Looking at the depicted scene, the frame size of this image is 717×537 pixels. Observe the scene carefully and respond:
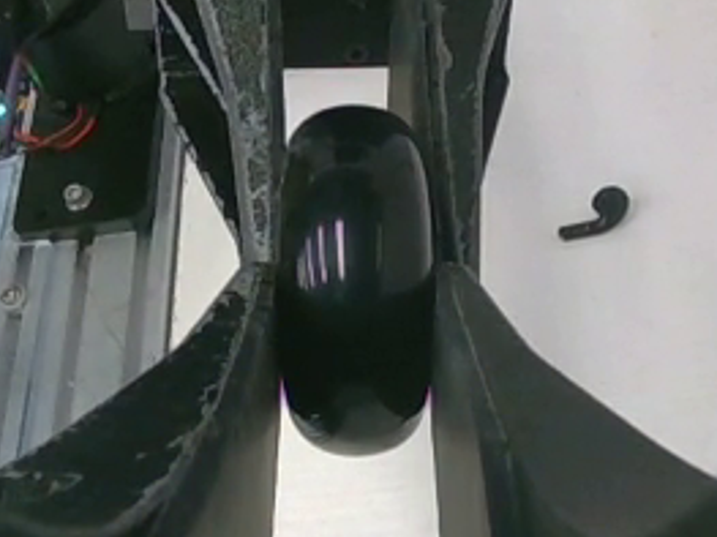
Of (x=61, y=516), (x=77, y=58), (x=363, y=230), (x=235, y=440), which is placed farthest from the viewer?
(x=77, y=58)

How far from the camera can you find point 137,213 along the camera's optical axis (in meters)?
0.50

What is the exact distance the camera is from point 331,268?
0.14 metres

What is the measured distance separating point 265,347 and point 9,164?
1.517ft

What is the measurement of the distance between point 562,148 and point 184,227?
17.8 centimetres

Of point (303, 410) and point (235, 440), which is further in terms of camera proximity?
point (303, 410)

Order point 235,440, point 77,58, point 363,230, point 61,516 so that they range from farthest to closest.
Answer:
point 77,58 > point 363,230 > point 235,440 > point 61,516

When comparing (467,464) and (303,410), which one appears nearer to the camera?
(467,464)

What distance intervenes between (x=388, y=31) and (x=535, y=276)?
23.9 centimetres

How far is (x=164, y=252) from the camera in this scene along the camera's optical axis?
0.49 metres

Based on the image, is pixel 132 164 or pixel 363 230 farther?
pixel 132 164

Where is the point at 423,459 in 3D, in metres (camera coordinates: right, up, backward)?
(0.025, -0.072, -0.414)

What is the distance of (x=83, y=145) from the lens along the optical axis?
525mm

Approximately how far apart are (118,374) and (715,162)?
0.27 m

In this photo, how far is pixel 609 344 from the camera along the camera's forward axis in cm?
41.8

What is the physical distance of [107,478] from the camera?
0.08 meters

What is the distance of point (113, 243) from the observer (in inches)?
19.89

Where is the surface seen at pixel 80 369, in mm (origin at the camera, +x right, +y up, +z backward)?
(-123, -44, -475)

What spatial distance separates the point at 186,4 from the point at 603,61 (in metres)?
0.33

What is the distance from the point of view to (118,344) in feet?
1.57

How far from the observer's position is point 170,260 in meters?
0.49

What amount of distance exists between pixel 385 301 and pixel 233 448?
0.05 m

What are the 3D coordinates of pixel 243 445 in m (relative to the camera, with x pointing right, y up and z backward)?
(-0.009, -0.014, -0.088)
